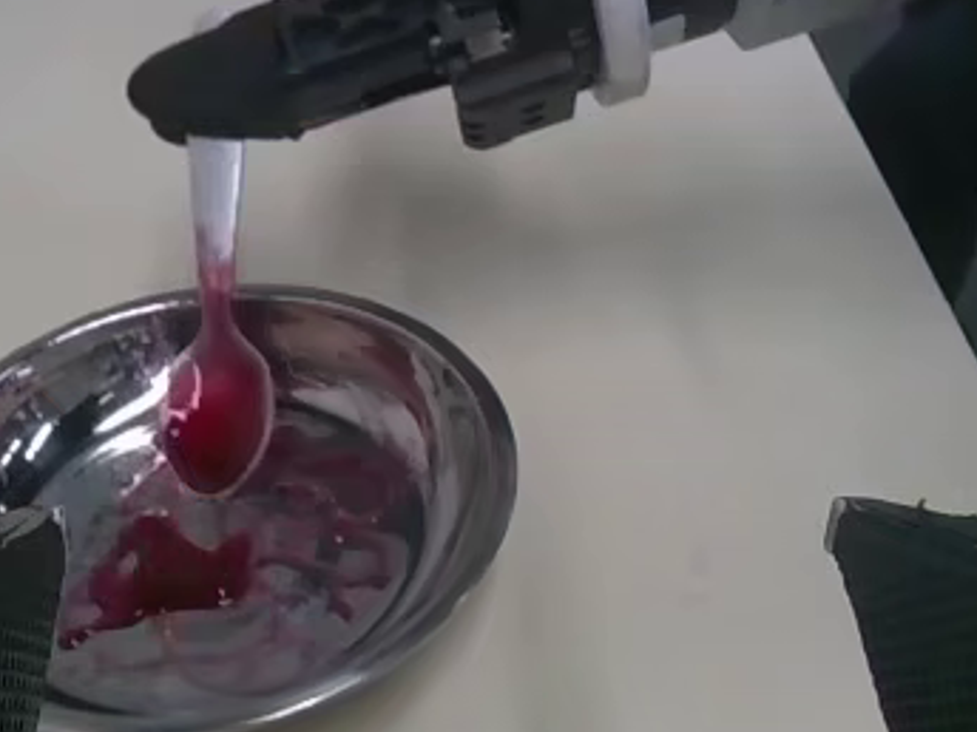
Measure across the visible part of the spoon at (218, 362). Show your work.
Actual span ~ 8.0 cm
Endpoints: (218, 140), (218, 495)
Apparent span = 495 - 140 = 355 px
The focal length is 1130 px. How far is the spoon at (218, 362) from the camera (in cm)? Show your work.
Depth = focal length * actual span / apparent span = 1130 * 8.0 / 355 = 25.5 cm
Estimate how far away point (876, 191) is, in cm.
34.5
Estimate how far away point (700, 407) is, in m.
0.277
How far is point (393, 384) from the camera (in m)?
0.259
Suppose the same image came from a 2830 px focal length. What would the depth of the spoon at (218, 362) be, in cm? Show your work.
Depth = focal length * actual span / apparent span = 2830 * 8.0 / 355 = 63.8 cm
